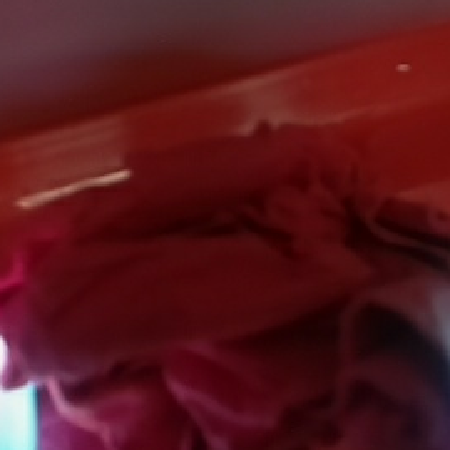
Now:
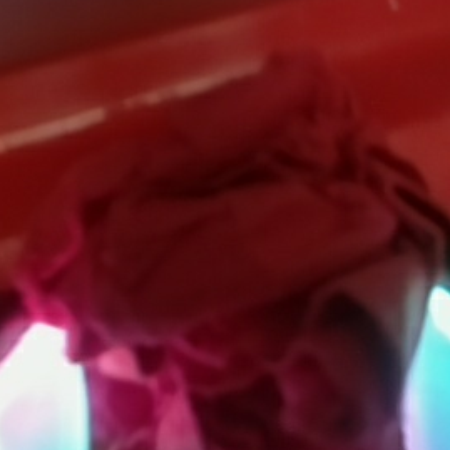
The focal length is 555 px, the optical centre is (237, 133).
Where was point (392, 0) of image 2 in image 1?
[401, 64]
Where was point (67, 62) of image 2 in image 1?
[66, 128]
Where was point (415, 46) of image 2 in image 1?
[425, 110]
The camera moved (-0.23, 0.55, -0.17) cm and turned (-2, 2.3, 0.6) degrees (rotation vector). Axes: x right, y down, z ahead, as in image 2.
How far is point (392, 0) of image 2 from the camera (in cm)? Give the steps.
Same point in image 1: (401, 64)
Lens distortion: small
With the camera's turn undone = (401, 64) rotated by (2, -2.3, -0.6) degrees = (377, 44)
Shift in y = 44 - 0 = 44 px
Pixels from centre = 44 - 133 = -89 px
Depth = (focal length * move down - pixels from centre * move ahead) / shift = (555 * 0.55 - (-89) * (-0.17)) / 44 = (305.25 - 15.13) / 44 = 290.12 / 44 = 6.6 cm
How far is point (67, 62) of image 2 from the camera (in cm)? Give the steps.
Same point in image 1: (66, 128)
Lens distortion: small
With the camera's turn undone = (66, 128) rotated by (2, -2.3, -0.6) degrees = (41, 110)
Shift in y = 110 - 62 = 48 px
Pixels from centre = 110 - 133 = -23 px
Depth = (focal length * move down - pixels from centre * move ahead) / shift = (555 * 0.55 - (-23) * (-0.17)) / 48 = (305.25 - 3.91) / 48 = 301.34 / 48 = 6.3 cm
